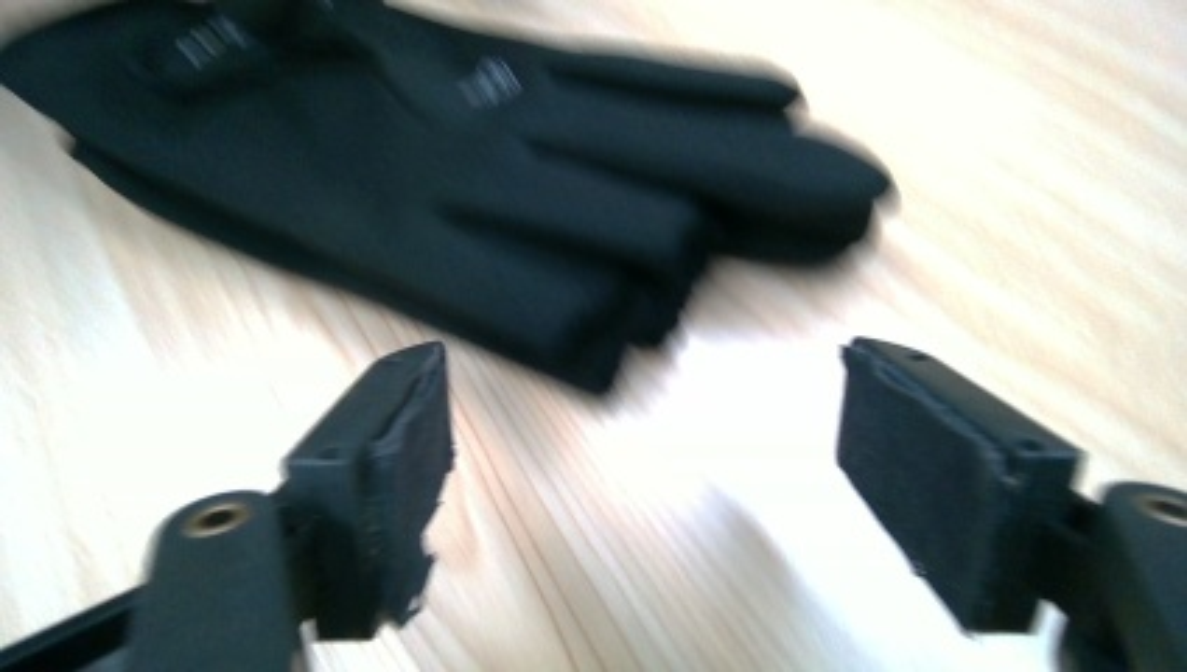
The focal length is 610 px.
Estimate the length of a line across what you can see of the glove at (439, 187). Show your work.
True span ≈ 20.2 cm
Edge pixels: (41, 110), (803, 258)
Span in pixels = sqrt((803 - 41)^2 + (258 - 110)^2) = 776 px
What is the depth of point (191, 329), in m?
0.15
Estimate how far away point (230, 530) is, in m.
0.06
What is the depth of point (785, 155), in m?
0.15
